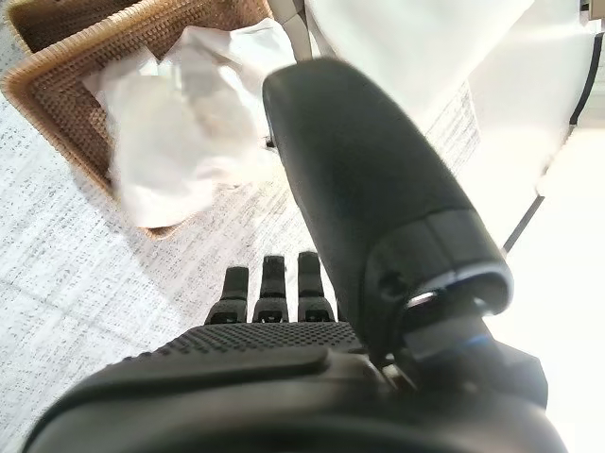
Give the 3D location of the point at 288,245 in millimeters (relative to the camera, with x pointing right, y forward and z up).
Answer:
(-45, 1197, -96)

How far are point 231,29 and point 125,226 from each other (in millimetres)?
585

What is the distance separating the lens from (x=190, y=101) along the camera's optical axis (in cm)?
50.9

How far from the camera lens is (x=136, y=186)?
505mm

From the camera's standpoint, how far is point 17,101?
399mm

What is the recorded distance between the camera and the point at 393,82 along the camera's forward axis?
0.578 m

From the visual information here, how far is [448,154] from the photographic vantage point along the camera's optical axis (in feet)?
5.554

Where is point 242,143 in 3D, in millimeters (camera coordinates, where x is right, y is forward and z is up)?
(-110, 557, 152)

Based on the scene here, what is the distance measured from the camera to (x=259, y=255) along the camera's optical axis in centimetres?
112.4

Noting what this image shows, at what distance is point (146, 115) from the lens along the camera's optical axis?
47.5 centimetres

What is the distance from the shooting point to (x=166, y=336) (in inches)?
39.77
